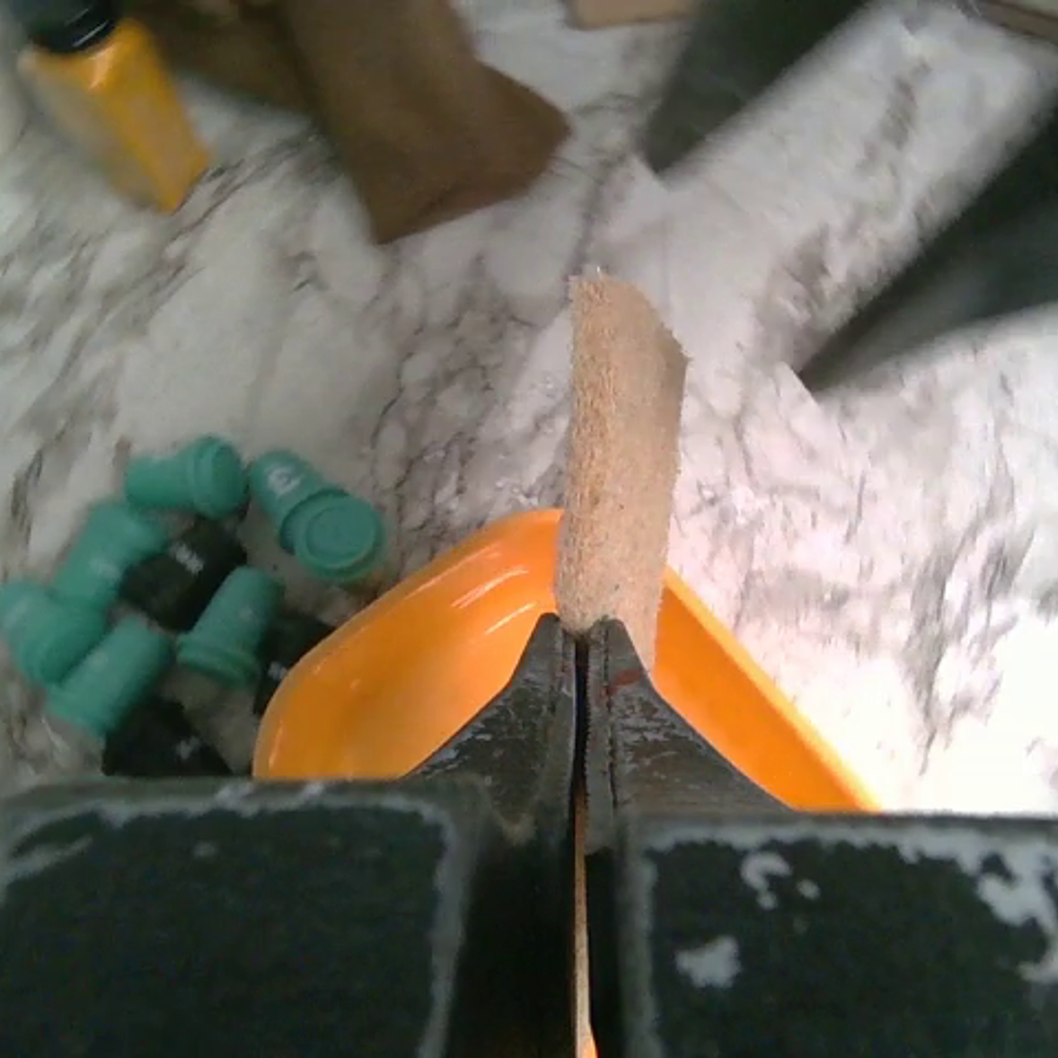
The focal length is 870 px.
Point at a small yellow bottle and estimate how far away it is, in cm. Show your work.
Pixel: (117, 111)
Endpoints: (64, 128), (160, 55)
Span in pixels = √((160 - 64)² + (128 - 55)²) = 121 px
Physical span ≈ 5.7 cm
Distance from the camera = focal length × physical span / span in pixels = 870 × 5.7 / 121 = 41.0 cm
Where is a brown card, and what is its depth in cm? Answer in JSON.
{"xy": [618, 461], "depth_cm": 14.0}
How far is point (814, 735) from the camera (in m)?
0.295
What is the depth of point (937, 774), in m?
0.356
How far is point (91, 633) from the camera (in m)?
0.346
